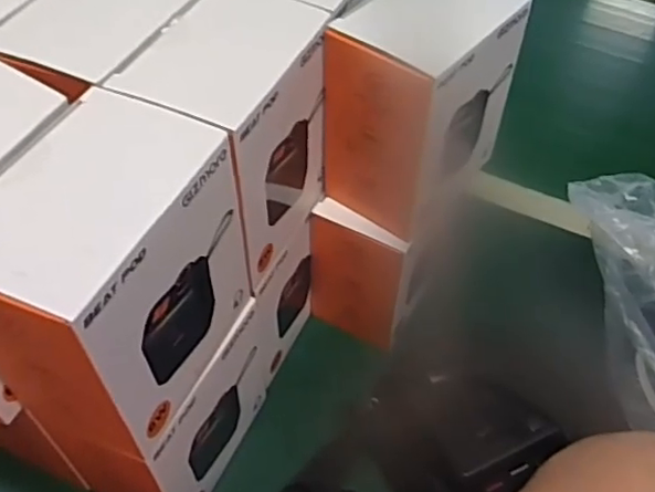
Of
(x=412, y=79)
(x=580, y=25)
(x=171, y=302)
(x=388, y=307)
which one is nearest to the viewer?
(x=171, y=302)

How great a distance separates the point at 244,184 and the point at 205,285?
0.156 ft

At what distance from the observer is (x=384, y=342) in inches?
17.28

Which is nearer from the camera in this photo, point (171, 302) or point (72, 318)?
point (72, 318)

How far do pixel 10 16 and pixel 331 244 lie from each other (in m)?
0.199

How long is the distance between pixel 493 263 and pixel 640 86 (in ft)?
1.570

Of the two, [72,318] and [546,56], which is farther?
[546,56]

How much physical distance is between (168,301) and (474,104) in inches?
7.51

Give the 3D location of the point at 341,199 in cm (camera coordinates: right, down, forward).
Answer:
(0.9, -2.8, 38.8)

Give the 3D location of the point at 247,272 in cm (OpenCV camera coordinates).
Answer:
(-3.9, 1.3, 33.2)

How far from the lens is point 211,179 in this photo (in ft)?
0.851

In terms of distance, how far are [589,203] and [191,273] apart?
266 mm

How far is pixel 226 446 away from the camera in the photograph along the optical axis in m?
0.389

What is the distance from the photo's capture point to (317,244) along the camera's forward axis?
40.6 cm

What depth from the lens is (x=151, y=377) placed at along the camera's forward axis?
0.883 feet

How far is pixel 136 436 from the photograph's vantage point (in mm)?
275

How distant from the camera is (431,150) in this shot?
0.327m

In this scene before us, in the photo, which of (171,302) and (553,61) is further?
(553,61)

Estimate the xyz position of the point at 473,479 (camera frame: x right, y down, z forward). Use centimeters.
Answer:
(7.7, 12.3, 33.5)

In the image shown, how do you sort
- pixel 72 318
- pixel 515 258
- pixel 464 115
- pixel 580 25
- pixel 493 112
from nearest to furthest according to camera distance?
pixel 72 318 → pixel 464 115 → pixel 493 112 → pixel 515 258 → pixel 580 25

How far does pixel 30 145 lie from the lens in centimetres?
25.3

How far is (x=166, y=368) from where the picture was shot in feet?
0.916

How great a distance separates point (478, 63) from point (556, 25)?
2.103 ft
